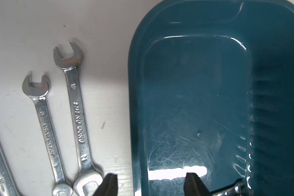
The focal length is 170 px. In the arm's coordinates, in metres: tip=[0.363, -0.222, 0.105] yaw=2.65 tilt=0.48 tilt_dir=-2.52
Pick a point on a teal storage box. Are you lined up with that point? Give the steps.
Teal storage box: pixel (226, 83)
Going straight down, the gripper lands at: (134, 131)
Error right in the image ≈ 0.107 m
Error up in the image ≈ 0.047 m
Image right, in the arm's axes = (cos(yaw), sin(yaw)) = (cos(2.65), sin(2.65)) = (-0.882, 0.472)
Image up, in the arm's axes = (-sin(yaw), cos(yaw)) = (-0.472, -0.882)
Move = error right × image right + error up × image up = 0.107 × (-0.882, 0.472) + 0.047 × (-0.472, -0.882) = (-0.117, 0.009) m
New position = tip + move = (0.363, -0.222) + (-0.117, 0.009) = (0.246, -0.213) m
Length of the move = √((-0.117)² + 0.009²) = 0.117 m
Lined up (within 0.02 m)? 0.117 ≥ 0.02, so no
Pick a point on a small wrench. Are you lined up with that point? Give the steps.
Small wrench: pixel (227, 193)
Going straight down, the gripper lands at: (134, 131)
Error right in the image ≈ 0.113 m
Error up in the image ≈ -0.079 m
Image right, in the arm's axes = (cos(yaw), sin(yaw)) = (cos(2.65), sin(2.65)) = (-0.882, 0.472)
Image up, in the arm's axes = (-sin(yaw), cos(yaw)) = (-0.472, -0.882)
Move = error right × image right + error up × image up = 0.113 × (-0.882, 0.472) + (-0.079) × (-0.472, -0.882) = (-0.062, 0.123) m
New position = tip + move = (0.363, -0.222) + (-0.062, 0.123) = (0.301, -0.099) m
Length of the move = √((-0.062)² + 0.123²) = 0.138 m
Lined up (within 0.02 m)? 0.138 ≥ 0.02, so no
